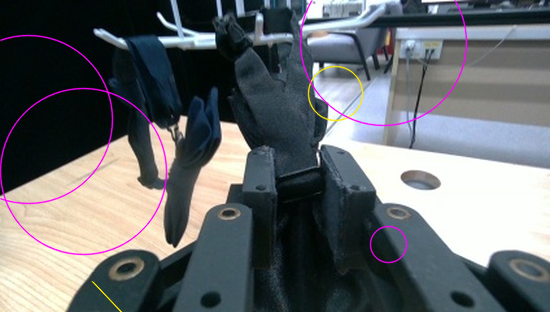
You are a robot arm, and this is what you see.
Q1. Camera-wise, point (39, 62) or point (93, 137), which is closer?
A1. point (39, 62)

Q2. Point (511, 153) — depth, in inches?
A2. 60.3 inches

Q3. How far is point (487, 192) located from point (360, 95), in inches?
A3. 93.0 inches

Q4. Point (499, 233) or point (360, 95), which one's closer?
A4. point (499, 233)

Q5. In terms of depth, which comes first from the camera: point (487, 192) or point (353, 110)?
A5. point (487, 192)

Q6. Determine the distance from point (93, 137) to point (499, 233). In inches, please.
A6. 46.5 inches

